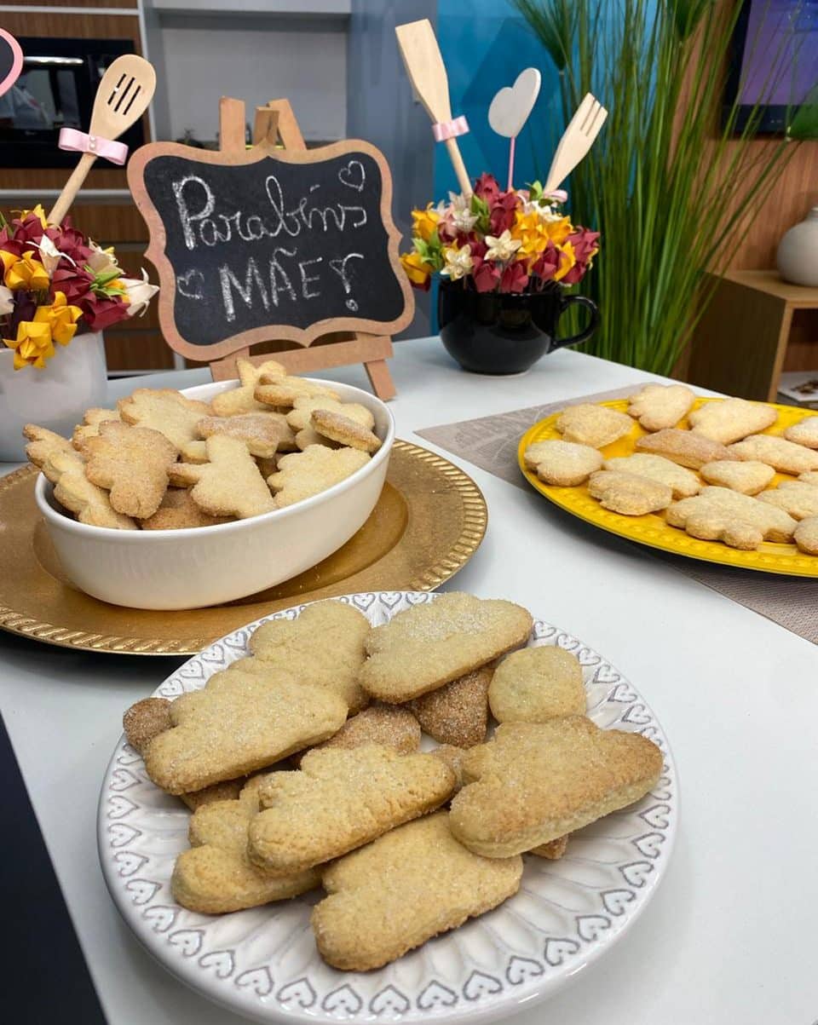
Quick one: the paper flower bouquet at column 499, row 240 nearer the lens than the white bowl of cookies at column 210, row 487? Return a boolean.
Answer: False
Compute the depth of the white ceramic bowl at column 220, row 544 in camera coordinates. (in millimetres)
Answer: Around 684 millimetres.
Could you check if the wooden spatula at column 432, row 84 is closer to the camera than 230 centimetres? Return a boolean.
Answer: True
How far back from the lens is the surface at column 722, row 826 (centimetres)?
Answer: Around 60.0 centimetres.
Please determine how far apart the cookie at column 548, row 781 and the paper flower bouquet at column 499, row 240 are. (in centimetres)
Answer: Around 61.3 centimetres.
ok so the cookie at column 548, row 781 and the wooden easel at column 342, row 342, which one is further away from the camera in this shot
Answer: The wooden easel.
